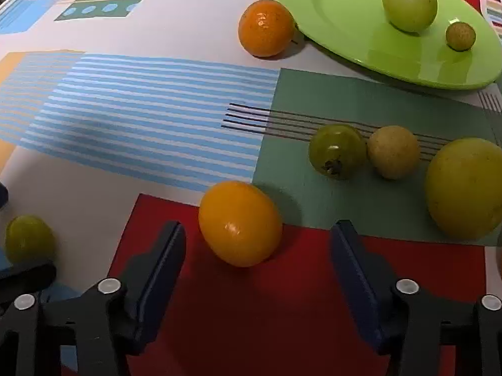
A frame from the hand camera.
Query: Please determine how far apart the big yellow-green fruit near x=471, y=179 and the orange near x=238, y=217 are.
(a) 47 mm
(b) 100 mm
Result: b
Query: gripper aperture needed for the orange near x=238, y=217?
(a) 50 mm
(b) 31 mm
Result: b
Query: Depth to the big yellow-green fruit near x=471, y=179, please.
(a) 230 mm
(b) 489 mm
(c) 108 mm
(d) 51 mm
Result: c
